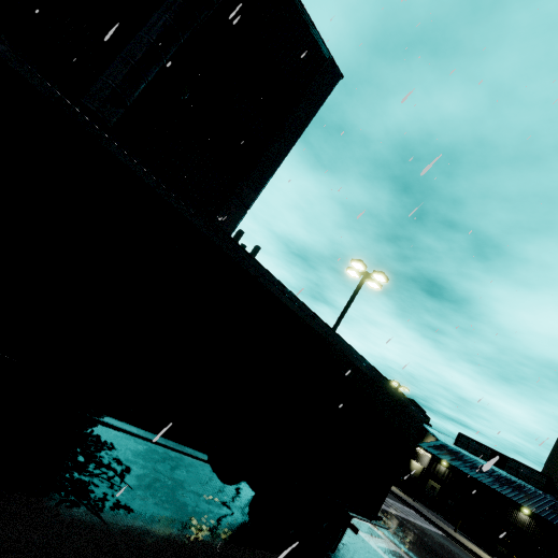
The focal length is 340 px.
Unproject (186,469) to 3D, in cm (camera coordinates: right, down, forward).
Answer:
(-207, 421, 733)

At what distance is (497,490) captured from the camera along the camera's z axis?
3648cm

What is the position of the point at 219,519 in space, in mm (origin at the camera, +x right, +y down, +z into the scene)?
(-1107, 4449, 6095)

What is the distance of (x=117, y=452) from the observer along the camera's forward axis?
20.0 ft

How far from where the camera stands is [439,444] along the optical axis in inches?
1812

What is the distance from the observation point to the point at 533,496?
3767cm

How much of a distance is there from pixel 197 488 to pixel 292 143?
1279 cm

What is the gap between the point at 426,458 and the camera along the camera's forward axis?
153ft

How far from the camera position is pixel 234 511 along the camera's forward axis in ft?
22.4

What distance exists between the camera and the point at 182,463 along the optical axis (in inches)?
294

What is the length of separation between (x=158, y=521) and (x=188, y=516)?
82cm

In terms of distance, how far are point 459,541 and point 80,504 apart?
3112cm

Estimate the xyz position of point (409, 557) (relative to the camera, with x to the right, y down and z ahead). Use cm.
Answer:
(470, 1013, 1225)

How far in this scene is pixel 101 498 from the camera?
4.56 meters

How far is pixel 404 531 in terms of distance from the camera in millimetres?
16602
